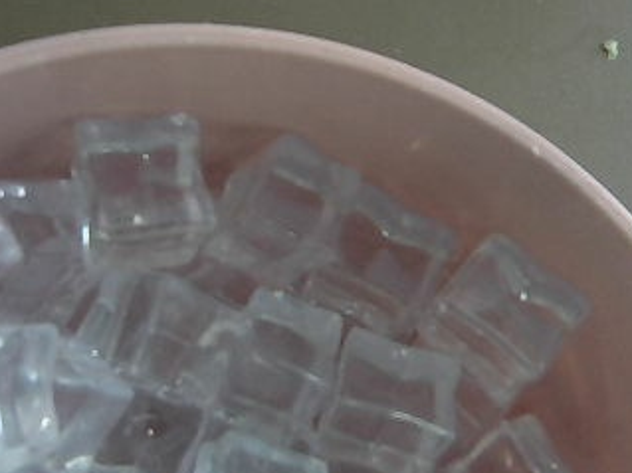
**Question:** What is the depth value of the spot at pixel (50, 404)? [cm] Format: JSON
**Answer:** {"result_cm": 16.5}

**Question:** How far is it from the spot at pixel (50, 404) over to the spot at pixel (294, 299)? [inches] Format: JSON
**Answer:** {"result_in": 2.0}

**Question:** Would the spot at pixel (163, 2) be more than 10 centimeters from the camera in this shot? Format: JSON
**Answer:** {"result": true}

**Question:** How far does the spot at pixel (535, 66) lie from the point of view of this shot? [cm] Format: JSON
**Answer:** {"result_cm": 26.9}

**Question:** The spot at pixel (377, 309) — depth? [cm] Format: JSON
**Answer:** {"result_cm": 19.1}

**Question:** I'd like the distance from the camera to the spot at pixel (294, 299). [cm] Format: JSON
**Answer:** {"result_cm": 18.8}

